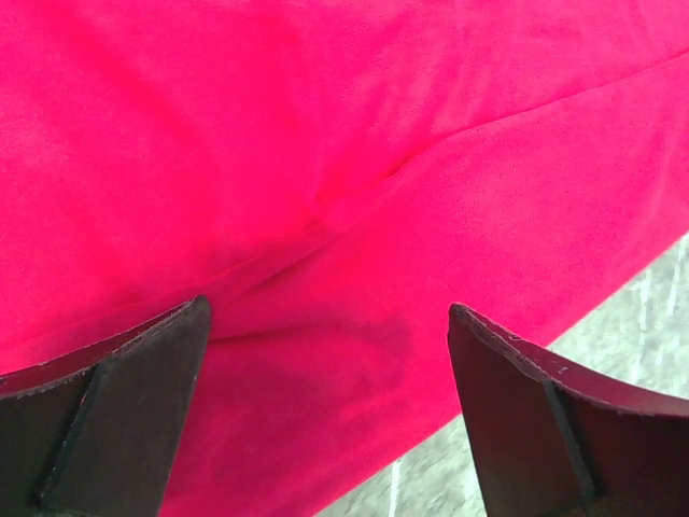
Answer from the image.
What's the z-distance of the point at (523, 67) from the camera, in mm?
About 250 mm.
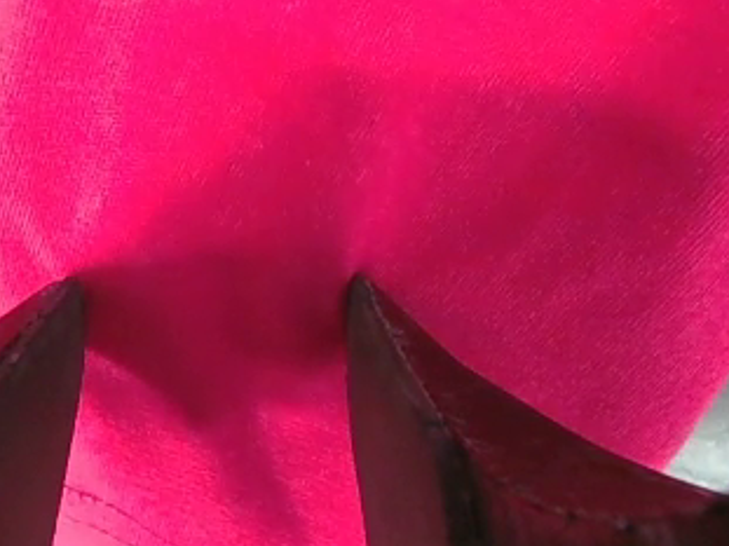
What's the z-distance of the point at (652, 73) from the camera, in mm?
About 119 mm.
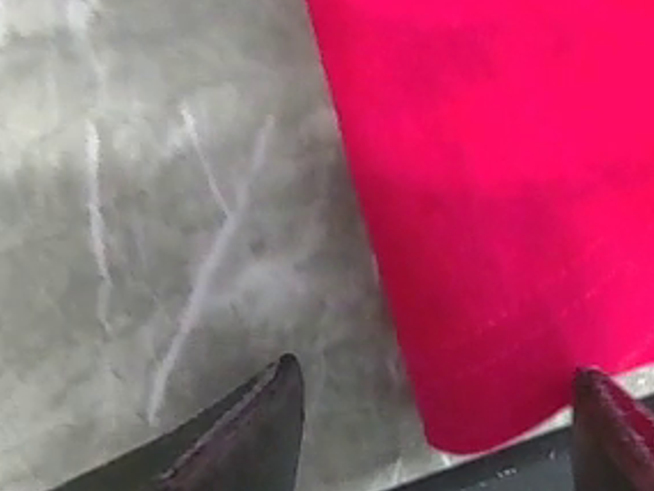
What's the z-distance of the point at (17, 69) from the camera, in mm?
About 125 mm.
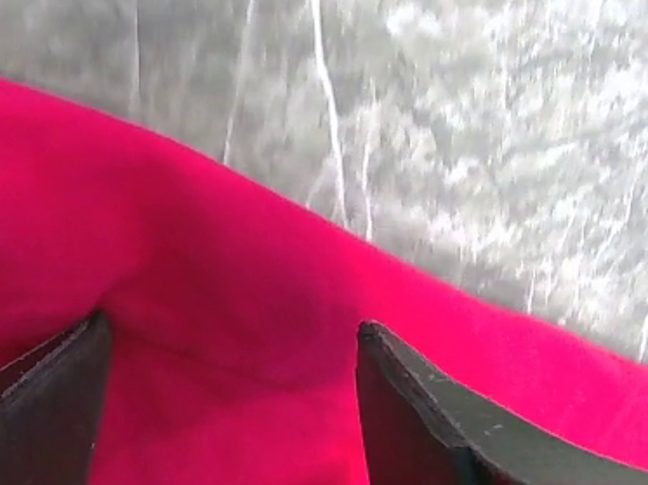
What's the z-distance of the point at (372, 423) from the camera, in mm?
About 132 mm.
